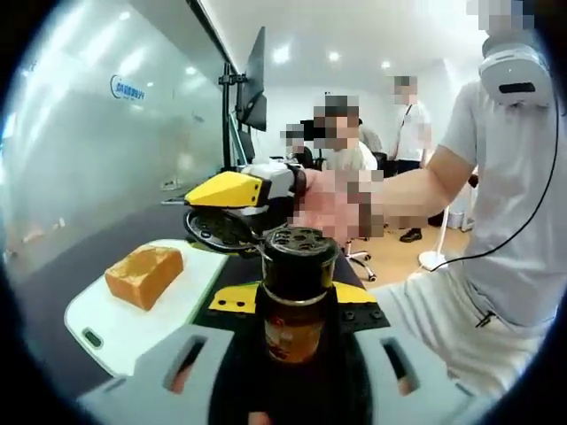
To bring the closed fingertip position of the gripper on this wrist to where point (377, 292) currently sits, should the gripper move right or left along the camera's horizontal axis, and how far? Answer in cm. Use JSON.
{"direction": "right", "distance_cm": 21.2}

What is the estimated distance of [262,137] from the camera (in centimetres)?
296.1

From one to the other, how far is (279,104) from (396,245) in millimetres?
2705

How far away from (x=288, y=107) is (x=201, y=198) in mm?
3157

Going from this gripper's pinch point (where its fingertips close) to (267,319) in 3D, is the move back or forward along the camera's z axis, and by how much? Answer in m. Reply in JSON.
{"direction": "back", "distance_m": 0.037}

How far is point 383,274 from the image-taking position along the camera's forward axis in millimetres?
1264

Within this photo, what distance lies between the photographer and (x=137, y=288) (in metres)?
0.130

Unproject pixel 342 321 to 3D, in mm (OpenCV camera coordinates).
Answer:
(23, 50, 67)

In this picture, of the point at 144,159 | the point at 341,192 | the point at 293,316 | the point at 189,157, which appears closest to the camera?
the point at 293,316

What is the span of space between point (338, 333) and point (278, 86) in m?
3.336

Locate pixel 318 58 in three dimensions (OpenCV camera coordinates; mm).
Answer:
(408, -2000, 1957)

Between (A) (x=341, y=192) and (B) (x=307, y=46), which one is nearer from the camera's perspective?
(A) (x=341, y=192)

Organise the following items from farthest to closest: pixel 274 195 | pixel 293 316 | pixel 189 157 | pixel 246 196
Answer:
1. pixel 189 157
2. pixel 274 195
3. pixel 246 196
4. pixel 293 316

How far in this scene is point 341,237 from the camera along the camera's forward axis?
0.195 m

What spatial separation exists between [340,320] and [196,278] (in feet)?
0.663

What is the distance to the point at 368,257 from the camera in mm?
1456

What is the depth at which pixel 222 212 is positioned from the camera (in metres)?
0.130

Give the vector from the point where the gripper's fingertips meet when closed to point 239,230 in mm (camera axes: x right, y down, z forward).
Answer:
(-32, -33, 5)

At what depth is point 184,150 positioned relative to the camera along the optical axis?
3.462ft

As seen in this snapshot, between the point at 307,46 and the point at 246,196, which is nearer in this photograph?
the point at 246,196

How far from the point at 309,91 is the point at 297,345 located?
10.915ft

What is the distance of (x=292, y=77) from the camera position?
2.427 metres

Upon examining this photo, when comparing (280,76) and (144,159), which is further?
(280,76)

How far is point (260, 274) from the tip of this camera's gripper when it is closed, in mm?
114

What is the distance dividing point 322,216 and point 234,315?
0.462ft

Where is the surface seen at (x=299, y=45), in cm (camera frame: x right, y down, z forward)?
(14.3, -202.6, 172.7)

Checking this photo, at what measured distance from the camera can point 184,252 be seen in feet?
0.898
